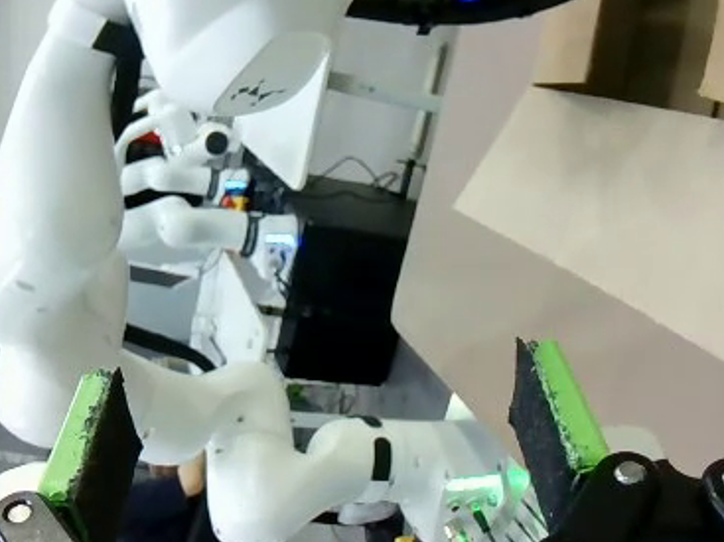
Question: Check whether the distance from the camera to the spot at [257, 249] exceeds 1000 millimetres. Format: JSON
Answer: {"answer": true}

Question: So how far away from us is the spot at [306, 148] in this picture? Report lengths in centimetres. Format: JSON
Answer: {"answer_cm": 170.5}

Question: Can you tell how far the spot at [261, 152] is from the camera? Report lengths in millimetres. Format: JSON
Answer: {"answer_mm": 2024}

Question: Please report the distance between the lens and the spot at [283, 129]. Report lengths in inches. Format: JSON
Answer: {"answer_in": 73.4}

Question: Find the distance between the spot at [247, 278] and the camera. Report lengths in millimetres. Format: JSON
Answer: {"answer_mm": 2155}

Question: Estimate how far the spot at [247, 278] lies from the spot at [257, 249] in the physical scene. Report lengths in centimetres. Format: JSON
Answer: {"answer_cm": 27.1}

